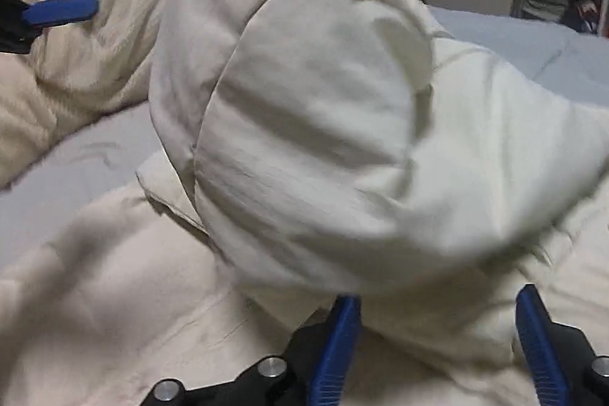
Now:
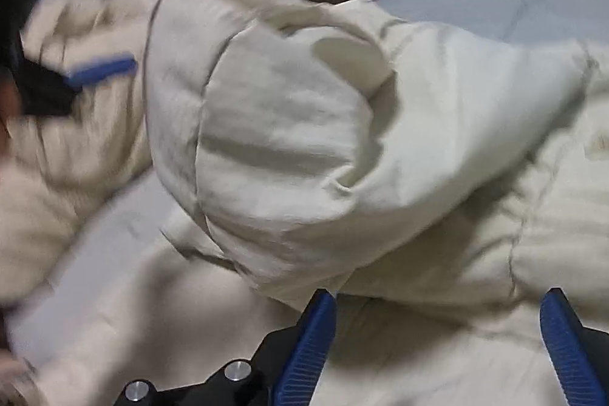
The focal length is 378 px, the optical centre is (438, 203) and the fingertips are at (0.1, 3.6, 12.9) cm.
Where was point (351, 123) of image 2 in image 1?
[405, 122]
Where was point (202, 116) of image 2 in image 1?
[231, 56]
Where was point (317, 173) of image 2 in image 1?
[355, 168]
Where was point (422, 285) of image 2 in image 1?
[415, 325]
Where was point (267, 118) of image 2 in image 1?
[311, 82]
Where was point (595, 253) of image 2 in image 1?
[607, 341]
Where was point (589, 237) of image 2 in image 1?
[605, 322]
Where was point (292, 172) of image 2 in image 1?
[325, 158]
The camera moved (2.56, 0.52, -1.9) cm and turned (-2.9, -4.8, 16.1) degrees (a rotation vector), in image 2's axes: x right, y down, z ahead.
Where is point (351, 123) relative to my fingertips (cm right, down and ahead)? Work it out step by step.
Same point in image 1: (405, 122)
Lens distortion: small
With the camera's turn undone = (405, 122) rotated by (2.9, 4.8, -16.1) degrees = (412, 111)
Shift in x = 412 - 351 = 61 px
Pixels from centre = 412 - 438 = -26 px
Depth = (focal length · move right - pixels from centre · move ahead) / shift = (378 · 2.56 - (-26) · (-1.9)) / 61 = (967.68 - 49.4) / 61 = 918.28 / 61 = 15.1 cm
Right of the camera ≈ -3.6 cm
Down from the camera ≈ -3.3 cm
Offset = (right, down, depth) - fingertips = (-3.6, -3.3, 15.1) - (0.1, 3.6, 12.9) = (-3.7, -6.9, 2.2) cm
If I closed now, would that point be between the fingertips? no
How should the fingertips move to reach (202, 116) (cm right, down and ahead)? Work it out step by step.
Same point in image 1: (231, 56)
Lens distortion: too large to triangulate
Depth ≈ 12.8 cm
Right of the camera ≈ -9.5 cm
Down from the camera ≈ -3.5 cm
Offset = (right, down, depth) - fingertips = (-9.5, -3.5, 12.8) - (0.1, 3.6, 12.9) = (-9.6, -7.1, -0.1) cm
If I closed now, would that point be between the fingertips? no
